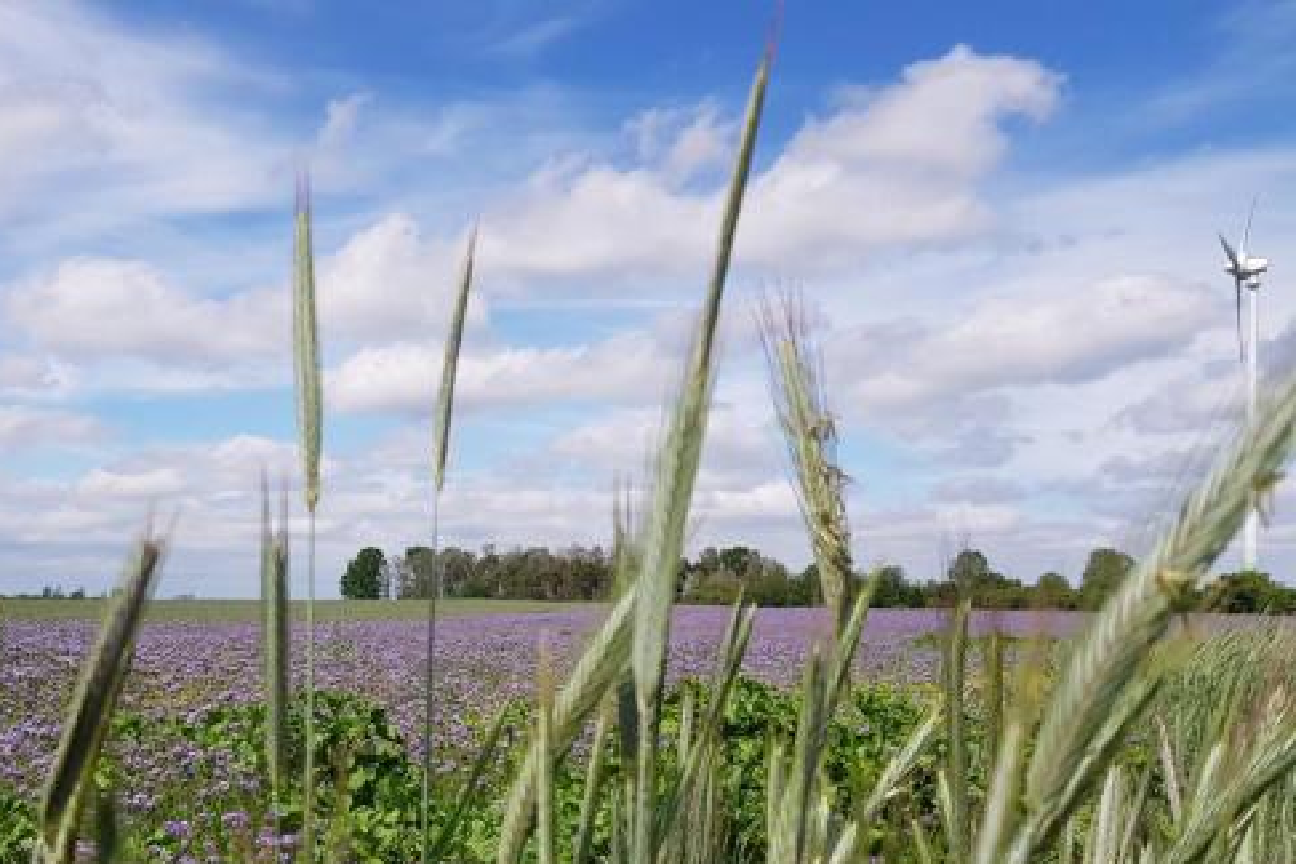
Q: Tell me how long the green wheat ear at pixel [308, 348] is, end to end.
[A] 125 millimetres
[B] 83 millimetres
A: [A] 125 millimetres
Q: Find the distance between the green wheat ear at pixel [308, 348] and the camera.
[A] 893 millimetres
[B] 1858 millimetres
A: [A] 893 millimetres
